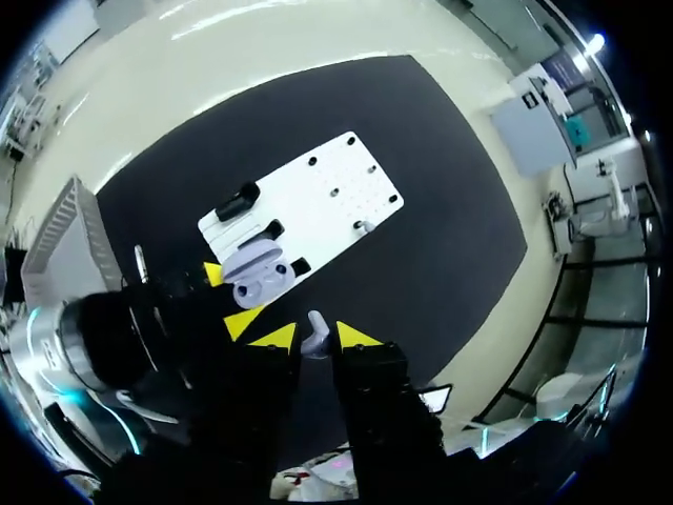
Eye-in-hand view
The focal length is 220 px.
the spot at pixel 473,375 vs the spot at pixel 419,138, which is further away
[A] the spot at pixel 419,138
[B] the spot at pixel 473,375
B

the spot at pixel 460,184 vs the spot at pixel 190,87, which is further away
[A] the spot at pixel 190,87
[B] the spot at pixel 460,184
A

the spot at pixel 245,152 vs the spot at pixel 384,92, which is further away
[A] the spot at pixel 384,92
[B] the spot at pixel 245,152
A

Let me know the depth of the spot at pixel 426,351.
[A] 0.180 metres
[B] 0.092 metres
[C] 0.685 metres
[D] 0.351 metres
D

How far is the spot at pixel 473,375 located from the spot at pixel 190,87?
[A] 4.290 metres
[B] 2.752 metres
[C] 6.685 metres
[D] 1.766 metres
B

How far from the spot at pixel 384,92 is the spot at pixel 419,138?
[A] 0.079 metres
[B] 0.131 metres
B

